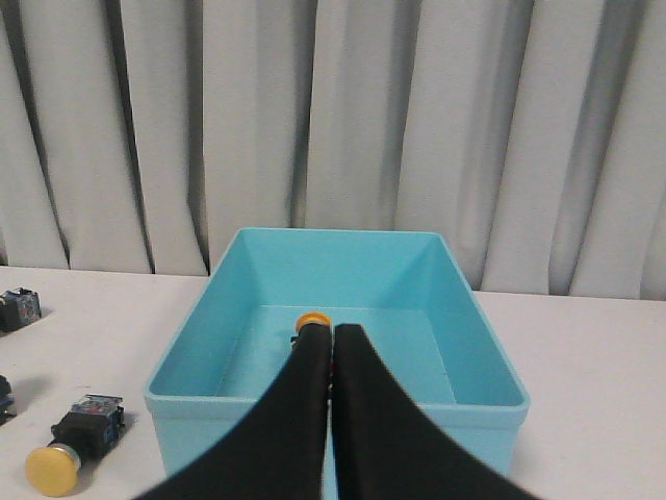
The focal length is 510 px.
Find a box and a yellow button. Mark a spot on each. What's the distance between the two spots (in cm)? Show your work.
Box: pixel (396, 283), depth ~ 60.7 cm
Yellow button: pixel (49, 466), depth ~ 35.9 cm
Offset across the image ~ 29.4 cm
Depth offset = 60.7 - 35.9 = 24.8 cm
Straight-line distance = sqrt(offset across the image**2 + depth offset**2) = sqrt(29.4**2 + 24.8**2) = 38.5 cm
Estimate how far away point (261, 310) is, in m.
0.610
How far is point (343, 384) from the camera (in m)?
0.088
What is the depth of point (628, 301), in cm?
66.7
